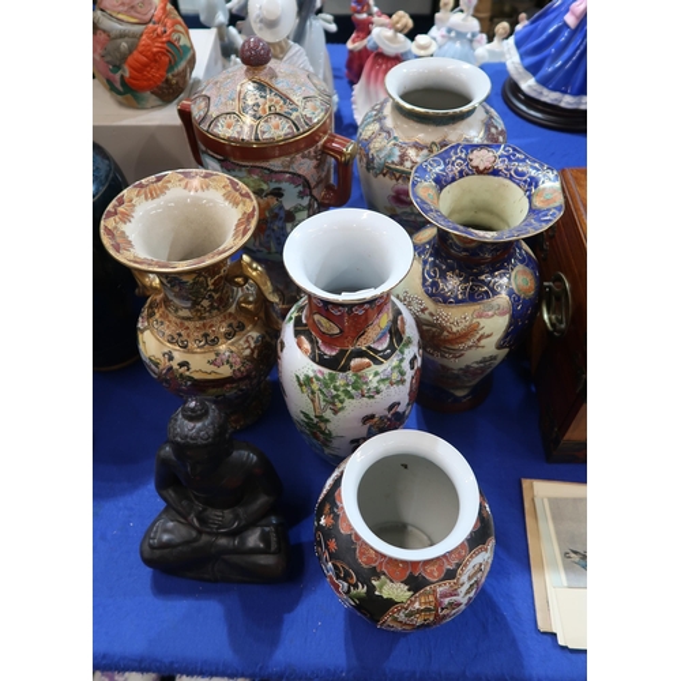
what is distance of the red and white porcelain vase at x=349, y=331 to the camera
[centimeters] 83.9
Guess how far the satsuma vase at x=199, y=286 is from the lens. [centimeters] 87.5
What's the distance from my viewpoint to the black stone figurine at x=215, y=504 (centimeters)? 89.9
The spot at pixel x=313, y=236 vs the spot at pixel x=138, y=398, which is nearer the lens? spot at pixel x=313, y=236
dist the imari vase at x=474, y=264 to the red and white porcelain vase at x=349, y=331 (centimeters)? 15.9
